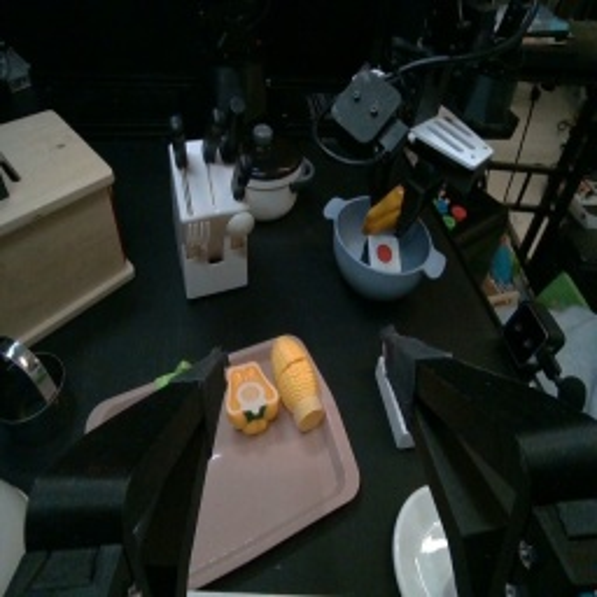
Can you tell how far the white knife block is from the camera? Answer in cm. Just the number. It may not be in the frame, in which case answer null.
37.3
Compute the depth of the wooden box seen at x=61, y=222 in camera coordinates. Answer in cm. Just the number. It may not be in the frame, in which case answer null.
35.2
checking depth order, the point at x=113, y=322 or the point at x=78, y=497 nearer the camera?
point at x=78, y=497
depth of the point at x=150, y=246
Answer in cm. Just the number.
47.5
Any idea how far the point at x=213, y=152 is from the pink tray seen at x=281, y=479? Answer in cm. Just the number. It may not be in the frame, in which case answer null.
23.6
